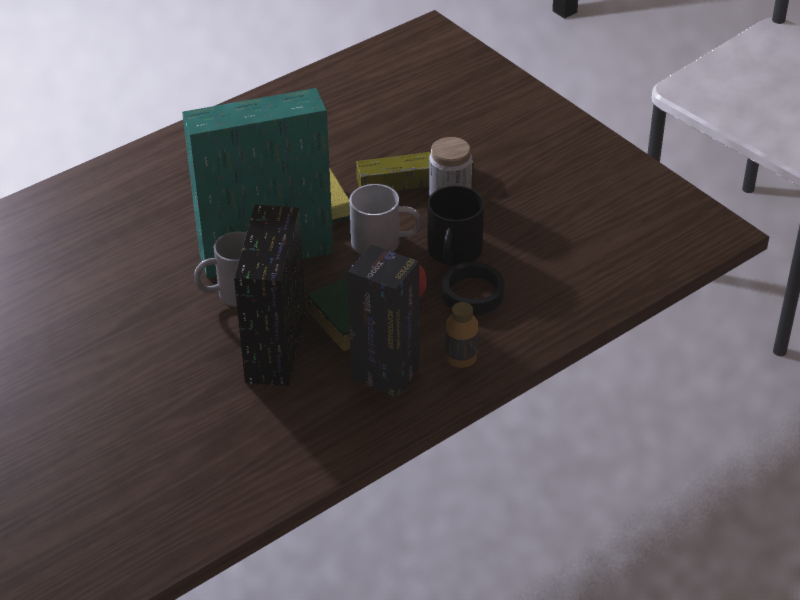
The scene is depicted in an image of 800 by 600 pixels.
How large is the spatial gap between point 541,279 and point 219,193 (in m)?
0.515

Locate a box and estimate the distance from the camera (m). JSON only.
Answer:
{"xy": [260, 167], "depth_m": 2.371}

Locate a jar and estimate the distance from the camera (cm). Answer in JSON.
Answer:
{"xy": [450, 164], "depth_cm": 254.0}

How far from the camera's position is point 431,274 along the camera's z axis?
8.159ft

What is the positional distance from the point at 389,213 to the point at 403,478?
76.1cm

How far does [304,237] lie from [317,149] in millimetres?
168

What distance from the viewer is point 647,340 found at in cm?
333.5

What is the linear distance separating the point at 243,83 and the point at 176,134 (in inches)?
51.12

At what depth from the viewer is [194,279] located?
2404 mm

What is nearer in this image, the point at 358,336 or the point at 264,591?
the point at 358,336

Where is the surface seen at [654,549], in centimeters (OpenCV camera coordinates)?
(46.8, 45.9, 293.0)

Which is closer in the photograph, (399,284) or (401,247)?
(399,284)

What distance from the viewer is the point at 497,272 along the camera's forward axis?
2.453 m

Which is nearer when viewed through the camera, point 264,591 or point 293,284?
point 293,284

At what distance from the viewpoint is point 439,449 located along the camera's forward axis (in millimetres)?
3115

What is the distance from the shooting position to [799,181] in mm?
3008

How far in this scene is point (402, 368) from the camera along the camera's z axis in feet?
7.448

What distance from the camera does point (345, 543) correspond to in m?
2.946

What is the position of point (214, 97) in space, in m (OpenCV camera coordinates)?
(-0.464, -0.507, 3.988)
